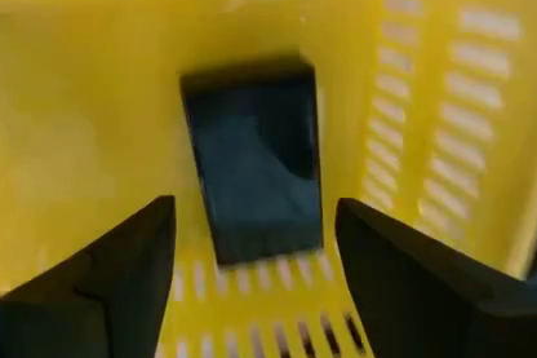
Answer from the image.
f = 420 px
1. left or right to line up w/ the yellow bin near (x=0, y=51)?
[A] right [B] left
B
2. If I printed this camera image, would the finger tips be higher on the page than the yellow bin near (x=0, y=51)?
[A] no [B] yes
A
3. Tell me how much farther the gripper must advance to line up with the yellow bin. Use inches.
0.6 inches.
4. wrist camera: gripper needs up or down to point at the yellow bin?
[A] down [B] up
B
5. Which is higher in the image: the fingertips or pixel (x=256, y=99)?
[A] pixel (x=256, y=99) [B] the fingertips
A
